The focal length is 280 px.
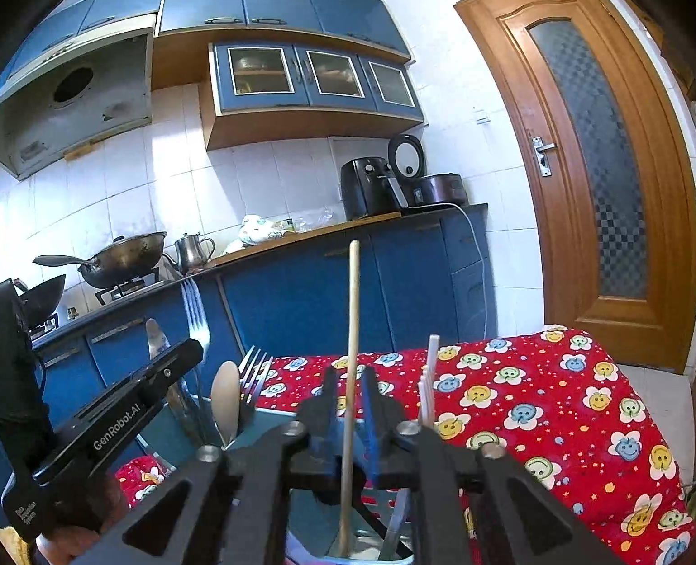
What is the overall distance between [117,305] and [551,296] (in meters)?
1.583

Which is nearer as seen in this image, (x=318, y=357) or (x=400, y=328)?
(x=318, y=357)

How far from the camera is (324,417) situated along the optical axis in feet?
0.272

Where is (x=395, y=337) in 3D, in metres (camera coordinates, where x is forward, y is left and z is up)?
(0.935, -0.163, -0.188)

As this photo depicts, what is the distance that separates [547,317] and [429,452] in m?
1.393

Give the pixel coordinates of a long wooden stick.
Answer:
(353,317)

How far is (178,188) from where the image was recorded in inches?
37.89

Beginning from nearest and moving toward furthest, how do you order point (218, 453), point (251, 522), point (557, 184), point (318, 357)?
point (251, 522) → point (218, 453) → point (318, 357) → point (557, 184)

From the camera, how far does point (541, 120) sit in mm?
833

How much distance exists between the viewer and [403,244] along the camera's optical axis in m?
0.949

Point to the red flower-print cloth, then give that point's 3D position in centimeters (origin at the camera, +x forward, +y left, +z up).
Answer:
(550,398), at (20.4, -20.3, -11.1)

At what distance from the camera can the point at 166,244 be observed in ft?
3.093

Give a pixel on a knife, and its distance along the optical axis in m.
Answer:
[154, 337], 0.178 m

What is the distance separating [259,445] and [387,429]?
0.040 metres

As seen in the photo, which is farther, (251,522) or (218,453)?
(218,453)

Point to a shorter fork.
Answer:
(255, 371)

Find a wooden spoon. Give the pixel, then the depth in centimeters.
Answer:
(226,398), 15.0 centimeters

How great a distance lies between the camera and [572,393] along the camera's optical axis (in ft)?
0.640

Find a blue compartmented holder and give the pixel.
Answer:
[273, 421]

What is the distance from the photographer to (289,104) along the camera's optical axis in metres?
0.906

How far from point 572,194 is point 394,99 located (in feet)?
3.197

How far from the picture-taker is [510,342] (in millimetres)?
331

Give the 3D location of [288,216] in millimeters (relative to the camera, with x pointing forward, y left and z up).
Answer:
(1245, 272, 308)
